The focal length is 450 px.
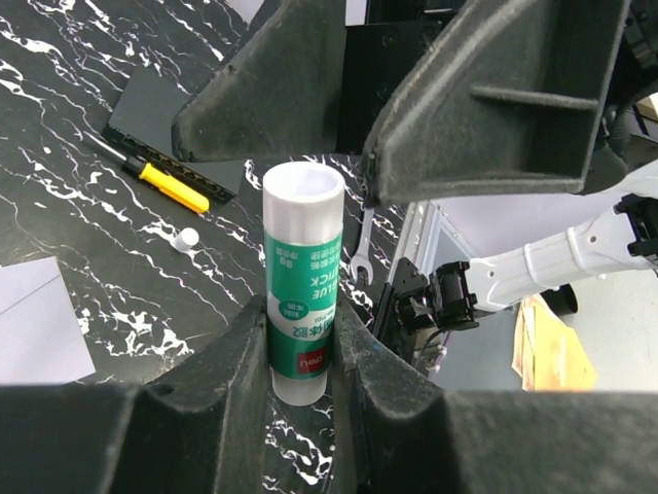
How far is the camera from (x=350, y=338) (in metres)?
0.104

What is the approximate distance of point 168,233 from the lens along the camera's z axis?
474 mm

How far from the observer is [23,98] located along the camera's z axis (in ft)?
1.365

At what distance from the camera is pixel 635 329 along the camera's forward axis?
2551 millimetres

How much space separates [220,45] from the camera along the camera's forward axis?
2.091ft

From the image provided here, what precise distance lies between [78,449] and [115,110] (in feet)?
1.632

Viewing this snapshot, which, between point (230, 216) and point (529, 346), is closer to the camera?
point (230, 216)

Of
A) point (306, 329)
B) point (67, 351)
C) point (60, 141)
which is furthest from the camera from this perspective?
point (60, 141)

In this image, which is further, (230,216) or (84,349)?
(230,216)

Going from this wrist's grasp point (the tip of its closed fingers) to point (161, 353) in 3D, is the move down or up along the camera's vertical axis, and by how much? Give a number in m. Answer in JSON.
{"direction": "down", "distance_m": 0.084}

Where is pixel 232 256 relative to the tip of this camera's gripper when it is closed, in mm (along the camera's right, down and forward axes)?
(-104, -7, 373)

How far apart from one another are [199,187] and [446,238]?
21.14 inches

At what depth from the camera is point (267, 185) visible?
0.097 m

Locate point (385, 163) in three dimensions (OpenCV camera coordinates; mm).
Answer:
(10, -16, 85)

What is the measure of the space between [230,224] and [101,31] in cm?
27.1

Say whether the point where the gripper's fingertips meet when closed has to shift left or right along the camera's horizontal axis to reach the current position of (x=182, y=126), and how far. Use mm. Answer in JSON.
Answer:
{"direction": "left", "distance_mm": 31}

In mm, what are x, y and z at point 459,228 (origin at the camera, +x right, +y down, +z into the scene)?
(267, -37, 928)

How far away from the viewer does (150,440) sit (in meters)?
0.039

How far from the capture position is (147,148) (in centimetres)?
46.9

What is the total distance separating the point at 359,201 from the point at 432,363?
285 mm

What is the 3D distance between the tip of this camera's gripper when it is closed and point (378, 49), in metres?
0.098

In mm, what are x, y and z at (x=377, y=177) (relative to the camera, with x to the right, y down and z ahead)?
(9, -13, 85)

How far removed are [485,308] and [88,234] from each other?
47.1cm

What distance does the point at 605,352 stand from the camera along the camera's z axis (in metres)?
2.588

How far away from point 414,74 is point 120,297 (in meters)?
0.398

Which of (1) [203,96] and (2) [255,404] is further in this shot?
(1) [203,96]

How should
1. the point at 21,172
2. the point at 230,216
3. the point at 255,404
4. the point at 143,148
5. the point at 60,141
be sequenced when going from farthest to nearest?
the point at 230,216 → the point at 143,148 → the point at 60,141 → the point at 21,172 → the point at 255,404
